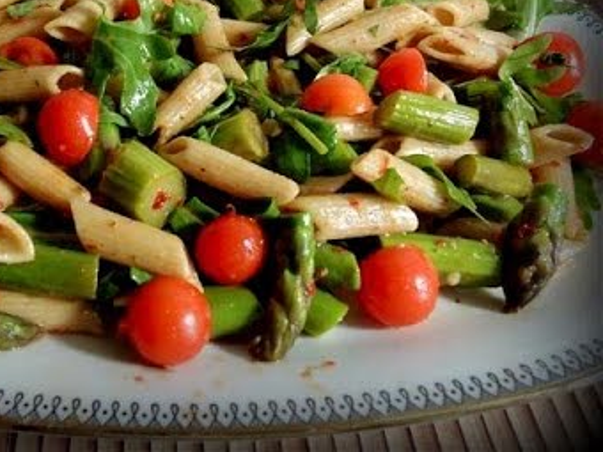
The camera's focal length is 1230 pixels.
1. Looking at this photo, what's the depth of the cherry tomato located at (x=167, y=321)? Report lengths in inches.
Estimated at 14 inches.
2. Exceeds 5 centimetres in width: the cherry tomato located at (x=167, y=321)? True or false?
False.
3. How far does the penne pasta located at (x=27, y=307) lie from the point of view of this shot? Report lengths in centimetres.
39 centimetres.
